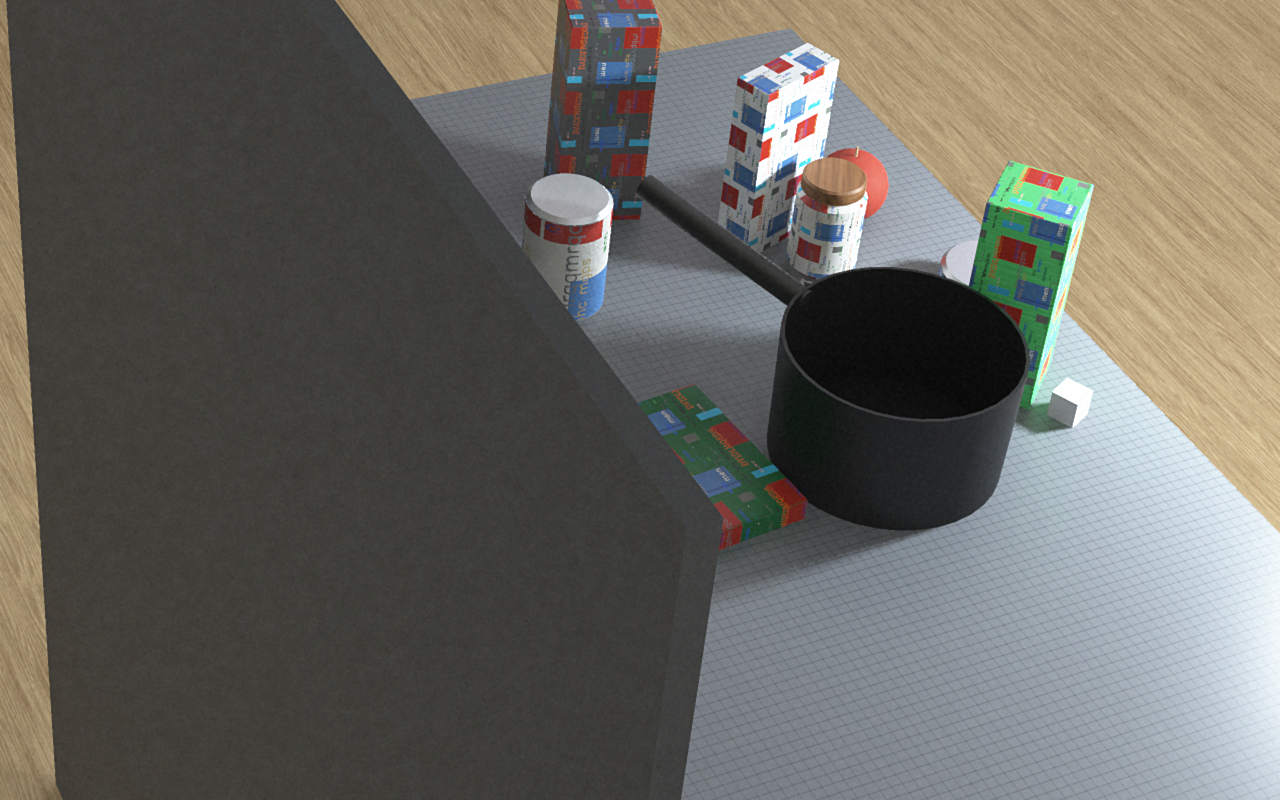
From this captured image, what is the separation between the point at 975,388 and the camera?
2.229 m

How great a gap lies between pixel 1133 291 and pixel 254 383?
85.93 inches

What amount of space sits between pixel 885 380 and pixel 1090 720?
0.404 m

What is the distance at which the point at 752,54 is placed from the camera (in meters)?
2.665

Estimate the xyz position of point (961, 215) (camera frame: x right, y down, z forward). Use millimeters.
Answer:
(298, -171, 2479)

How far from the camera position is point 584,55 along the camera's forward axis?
2.302 m

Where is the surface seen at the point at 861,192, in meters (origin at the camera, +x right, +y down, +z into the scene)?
(0.193, -0.181, 2.329)

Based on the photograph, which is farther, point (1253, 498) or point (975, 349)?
point (1253, 498)

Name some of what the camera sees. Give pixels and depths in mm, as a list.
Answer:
- block (1069, 402): 2237 mm
- jar (827, 217): 2330 mm

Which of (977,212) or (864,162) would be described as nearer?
(864,162)

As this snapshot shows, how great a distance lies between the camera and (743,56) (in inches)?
104.74

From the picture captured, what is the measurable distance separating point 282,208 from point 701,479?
0.524 meters

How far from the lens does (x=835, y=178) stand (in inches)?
91.88

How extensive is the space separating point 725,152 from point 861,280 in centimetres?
36.1

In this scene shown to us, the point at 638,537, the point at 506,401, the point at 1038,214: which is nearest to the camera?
the point at 638,537

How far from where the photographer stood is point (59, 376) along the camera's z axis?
2433 millimetres

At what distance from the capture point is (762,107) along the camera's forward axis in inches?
90.19

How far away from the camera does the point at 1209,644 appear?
205.7 cm
